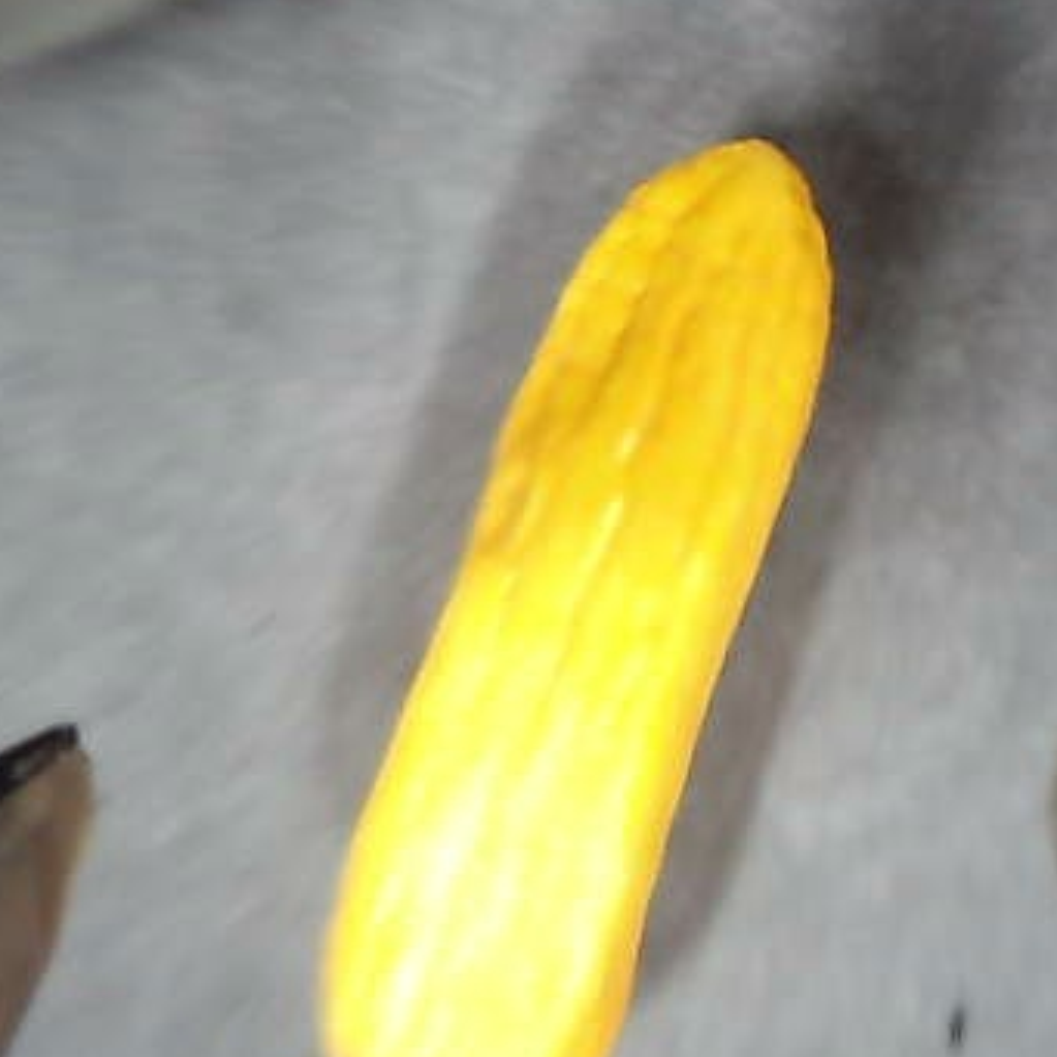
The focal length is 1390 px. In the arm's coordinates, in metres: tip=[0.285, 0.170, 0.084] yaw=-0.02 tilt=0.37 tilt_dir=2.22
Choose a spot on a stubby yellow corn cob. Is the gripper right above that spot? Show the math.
Stubby yellow corn cob: at (516, 826)
Where the gripper would land: (665, 687)
Gap right in the image ≈ -0.017 m
Gap up in the image ≈ -0.016 m
Image right, in the arm's axes = (cos(yaw), sin(yaw)) = (cos(-0.02), sin(-0.02)) = (1.000, -0.020)
Image up, in the arm's axes = (-sin(yaw), cos(yaw)) = (0.020, 1.000)
Move = gap right · image right + gap up · image up = -0.017 · (1.000, -0.020) + (-0.016) · (0.020, 1.000) = (-0.017, -0.016) m
New position = tip + move = (0.285, 0.170) + (-0.017, -0.016) = (0.268, 0.154) m
Length of the move = √((-0.017)² + (-0.016)²) = 0.023 m
Lined up (within 0.02 m)? 0.023 ≥ 0.02, so no
